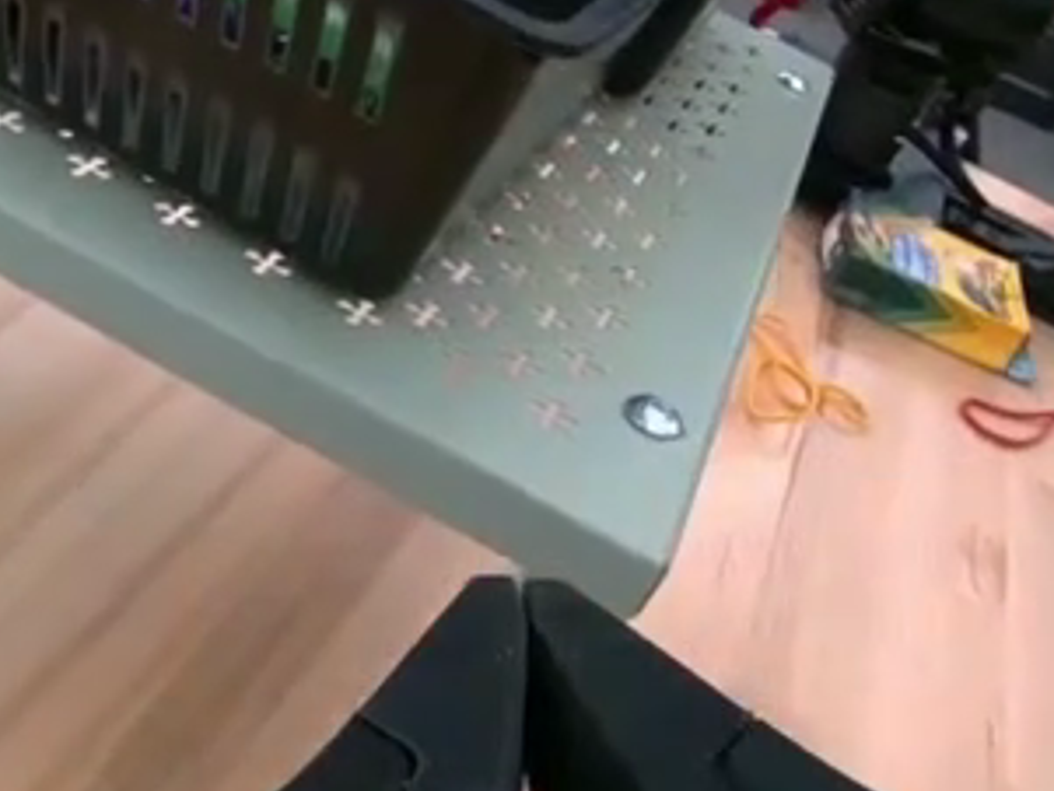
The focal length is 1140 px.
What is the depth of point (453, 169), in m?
0.147
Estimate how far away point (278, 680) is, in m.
0.302
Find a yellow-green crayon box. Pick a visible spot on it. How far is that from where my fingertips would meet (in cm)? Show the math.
Where the fingertips would meet: pixel (527, 639), depth ≈ 11.0 cm
Yellow-green crayon box: pixel (908, 271), depth ≈ 55.2 cm
Forward = object depth - fingertip depth = 55.2 - 11.0 = 44.2 cm
Right of the fingertips ≈ 22.7 cm
Down from the fingertips ≈ -10.2 cm
Distance = √(forward² + right² + down²) = √(44.2² + 22.7² + (-10.2)²) = 50.7 cm
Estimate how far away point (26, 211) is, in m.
0.163
